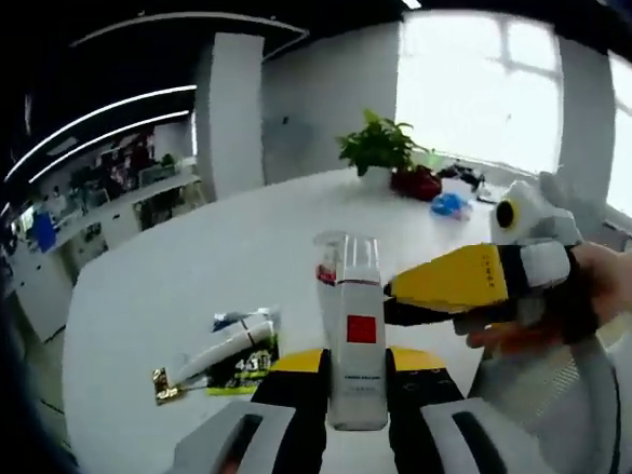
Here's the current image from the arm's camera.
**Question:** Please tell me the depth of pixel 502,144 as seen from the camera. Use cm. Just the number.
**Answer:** 143.4

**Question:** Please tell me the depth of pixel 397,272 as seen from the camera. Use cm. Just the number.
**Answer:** 44.9

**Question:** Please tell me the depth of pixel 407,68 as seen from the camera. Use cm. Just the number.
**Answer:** 176.0

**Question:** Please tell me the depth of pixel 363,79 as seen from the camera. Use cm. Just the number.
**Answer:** 211.0

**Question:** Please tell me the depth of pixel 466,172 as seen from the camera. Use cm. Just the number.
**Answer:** 111.7

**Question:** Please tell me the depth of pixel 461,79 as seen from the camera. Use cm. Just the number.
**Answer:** 145.0

